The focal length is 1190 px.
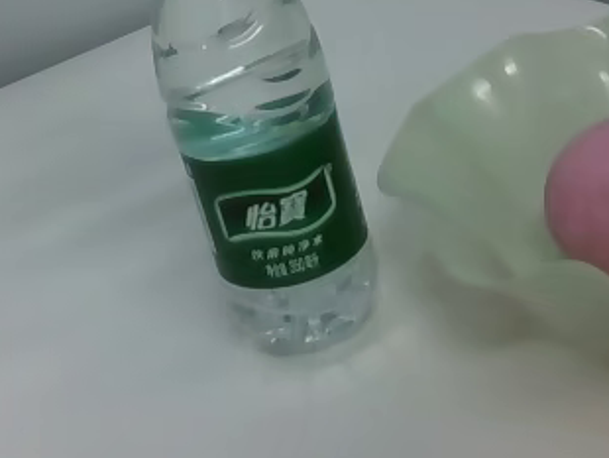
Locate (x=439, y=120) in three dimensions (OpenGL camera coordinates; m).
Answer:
(0.055, 0.044, -0.485)

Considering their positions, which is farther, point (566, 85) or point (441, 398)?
point (566, 85)

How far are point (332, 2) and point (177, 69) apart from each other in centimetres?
40.3

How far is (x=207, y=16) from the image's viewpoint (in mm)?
396

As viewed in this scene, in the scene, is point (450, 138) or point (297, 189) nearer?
point (297, 189)

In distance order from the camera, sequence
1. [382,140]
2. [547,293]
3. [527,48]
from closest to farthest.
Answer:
[547,293] → [527,48] → [382,140]

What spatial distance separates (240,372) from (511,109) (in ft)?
0.531

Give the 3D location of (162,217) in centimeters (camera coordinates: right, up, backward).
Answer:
(-7.0, 0.6, -58.5)

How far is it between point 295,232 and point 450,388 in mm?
76

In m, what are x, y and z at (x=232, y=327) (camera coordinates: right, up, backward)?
(-0.029, -0.040, -0.486)

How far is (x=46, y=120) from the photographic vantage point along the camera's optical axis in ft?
2.404

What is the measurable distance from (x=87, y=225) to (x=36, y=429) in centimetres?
15.7

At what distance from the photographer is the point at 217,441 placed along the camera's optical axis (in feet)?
1.403

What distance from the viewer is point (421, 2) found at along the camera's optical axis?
75.0 cm

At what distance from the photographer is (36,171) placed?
2.199 feet

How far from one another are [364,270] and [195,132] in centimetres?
8.3

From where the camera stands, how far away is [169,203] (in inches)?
23.43

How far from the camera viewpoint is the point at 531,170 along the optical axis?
0.500 meters

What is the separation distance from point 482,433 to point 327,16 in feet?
1.404

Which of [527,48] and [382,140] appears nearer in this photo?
[527,48]

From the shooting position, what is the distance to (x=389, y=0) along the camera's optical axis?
2.508 ft

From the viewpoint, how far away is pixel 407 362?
44.0cm

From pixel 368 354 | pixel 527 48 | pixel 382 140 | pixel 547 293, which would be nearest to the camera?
pixel 547 293
